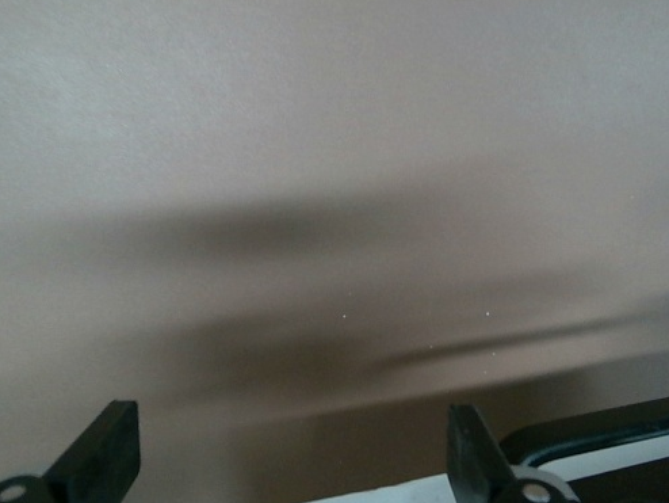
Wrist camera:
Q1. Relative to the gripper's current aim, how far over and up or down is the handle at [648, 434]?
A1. 131 millimetres right, 23 millimetres down.

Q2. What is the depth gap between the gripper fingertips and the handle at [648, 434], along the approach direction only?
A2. About 31 millimetres.

